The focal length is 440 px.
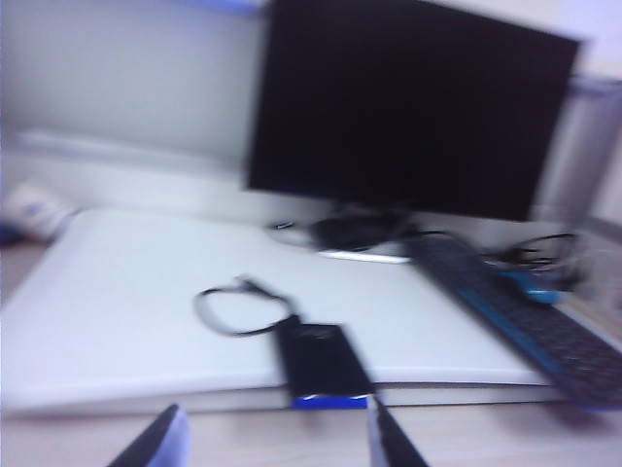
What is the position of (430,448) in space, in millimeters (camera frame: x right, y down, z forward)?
(107, 205, 427)

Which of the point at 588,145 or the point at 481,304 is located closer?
the point at 481,304

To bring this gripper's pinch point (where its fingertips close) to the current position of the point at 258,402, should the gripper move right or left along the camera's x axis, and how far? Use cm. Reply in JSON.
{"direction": "left", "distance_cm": 4.8}

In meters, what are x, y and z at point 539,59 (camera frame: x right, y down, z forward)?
(0.366, -0.290, 0.736)

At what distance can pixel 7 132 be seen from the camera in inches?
27.15

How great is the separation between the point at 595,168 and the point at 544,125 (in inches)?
10.16

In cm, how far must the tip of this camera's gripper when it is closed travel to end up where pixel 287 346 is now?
33.1

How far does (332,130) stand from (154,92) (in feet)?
0.993

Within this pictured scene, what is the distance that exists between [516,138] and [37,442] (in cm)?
78.2

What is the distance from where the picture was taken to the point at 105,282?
1.623 ft

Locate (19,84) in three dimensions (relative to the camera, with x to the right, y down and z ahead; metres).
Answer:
(-0.462, -0.232, 0.682)

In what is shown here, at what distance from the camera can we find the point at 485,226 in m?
0.947

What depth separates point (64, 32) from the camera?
26.56 inches

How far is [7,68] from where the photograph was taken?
67.1 centimetres

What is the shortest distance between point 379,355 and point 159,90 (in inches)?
22.00

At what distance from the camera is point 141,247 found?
0.609m

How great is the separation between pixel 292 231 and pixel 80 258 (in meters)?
0.362

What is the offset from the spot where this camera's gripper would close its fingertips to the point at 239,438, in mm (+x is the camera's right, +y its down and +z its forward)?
(-61, 143, 298)

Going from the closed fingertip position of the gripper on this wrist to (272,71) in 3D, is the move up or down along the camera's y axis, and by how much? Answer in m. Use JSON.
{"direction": "up", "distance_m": 0.281}

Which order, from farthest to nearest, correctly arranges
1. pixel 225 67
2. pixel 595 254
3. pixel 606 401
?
pixel 595 254 → pixel 225 67 → pixel 606 401

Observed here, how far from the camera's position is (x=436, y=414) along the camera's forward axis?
474 millimetres

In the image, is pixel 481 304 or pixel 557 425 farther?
pixel 481 304

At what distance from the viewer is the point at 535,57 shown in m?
0.733

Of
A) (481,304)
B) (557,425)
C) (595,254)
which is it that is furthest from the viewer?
(595,254)

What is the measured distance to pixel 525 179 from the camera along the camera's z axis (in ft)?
2.638

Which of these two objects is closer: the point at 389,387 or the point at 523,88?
the point at 389,387

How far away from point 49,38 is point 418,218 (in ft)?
2.313
